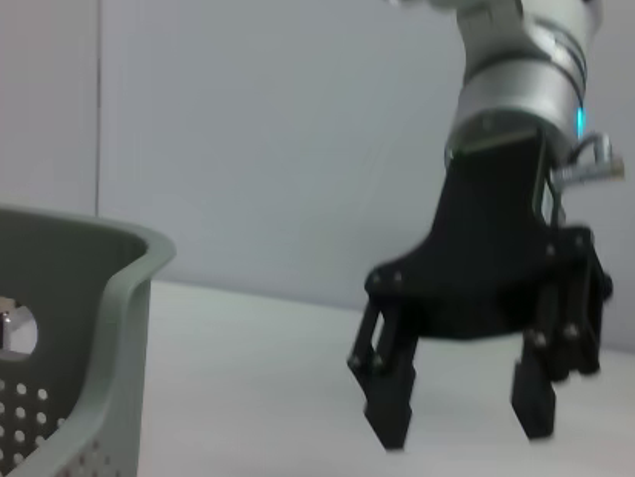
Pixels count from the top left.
### What is the distance between the camera and the spot at pixel [9, 139]? I need it in cm.
73 centimetres.

### Give the 3D distance separating the spot at pixel [139, 400] and the spot at pixel [397, 251]. I need it in cm.
54 centimetres.

### Is the spot at pixel [82, 453] farther from the camera than the spot at pixel [139, 400]?
No.

